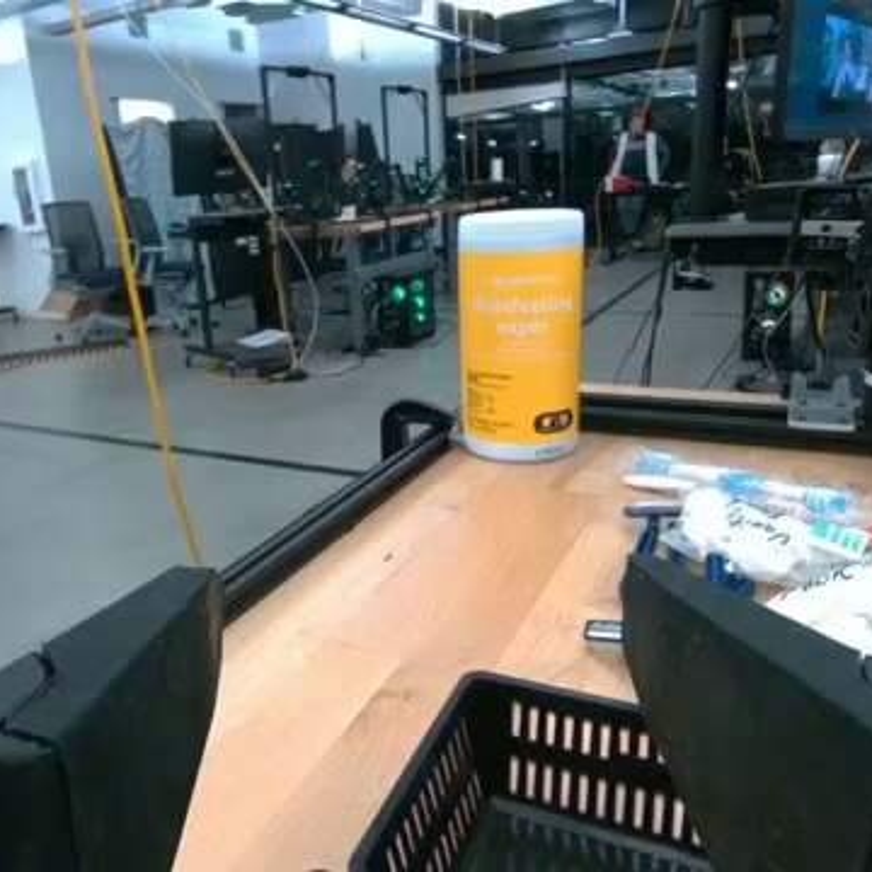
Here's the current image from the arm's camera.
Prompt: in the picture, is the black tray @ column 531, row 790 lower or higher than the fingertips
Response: lower

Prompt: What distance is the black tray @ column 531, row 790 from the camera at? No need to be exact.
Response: 31 centimeters

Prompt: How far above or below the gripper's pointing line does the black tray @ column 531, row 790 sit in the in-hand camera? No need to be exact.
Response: down 18 centimeters

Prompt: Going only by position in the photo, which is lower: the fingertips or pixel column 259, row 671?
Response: pixel column 259, row 671

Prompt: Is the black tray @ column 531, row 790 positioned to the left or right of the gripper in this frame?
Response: right

